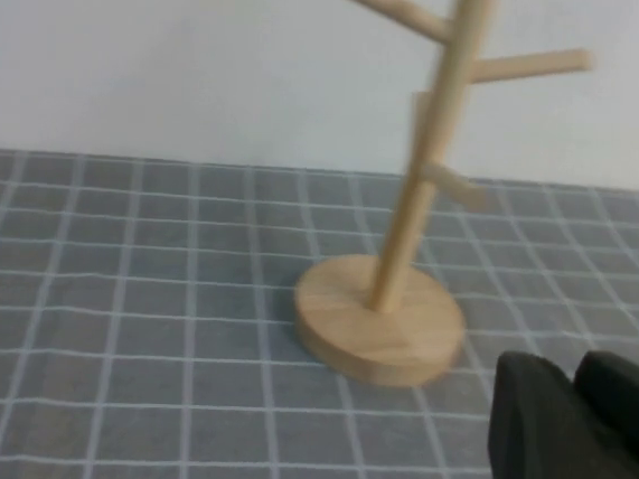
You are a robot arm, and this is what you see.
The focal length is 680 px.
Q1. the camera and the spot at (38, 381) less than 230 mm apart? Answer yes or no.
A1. no

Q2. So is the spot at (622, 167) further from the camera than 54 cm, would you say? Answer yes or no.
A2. yes

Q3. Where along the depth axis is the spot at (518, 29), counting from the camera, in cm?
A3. Its depth is about 64.8 cm.

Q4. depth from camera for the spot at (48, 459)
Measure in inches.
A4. It's 14.7 in away.

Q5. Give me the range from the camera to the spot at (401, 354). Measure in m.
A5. Its depth is about 0.455 m.

